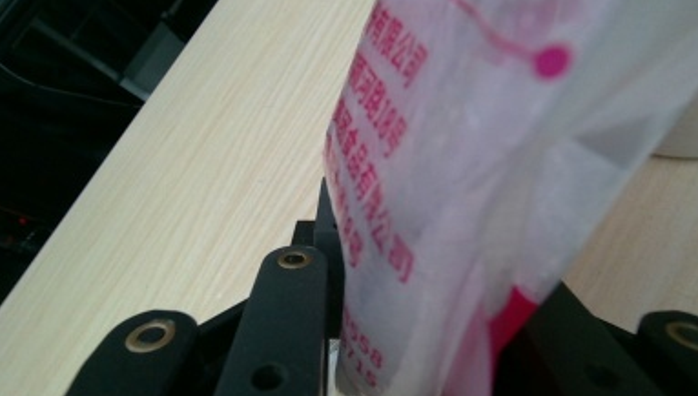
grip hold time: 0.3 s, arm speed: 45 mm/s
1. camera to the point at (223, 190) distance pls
27.7cm
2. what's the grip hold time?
0.3 s
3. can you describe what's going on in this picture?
a black gripper is at the bottom of the view, with a whitish plastic package with pink printing between its jaws. behind it is a light wood-grain surface, and the area past its edge on the left is dark with a thin cable visible.
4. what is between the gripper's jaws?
a white plastic package with pink print
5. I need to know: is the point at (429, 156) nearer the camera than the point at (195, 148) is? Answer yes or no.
Yes
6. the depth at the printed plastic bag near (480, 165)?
5.3cm
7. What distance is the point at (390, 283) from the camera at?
6.5cm
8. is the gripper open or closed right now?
it looks partly open, with its jaws around something.
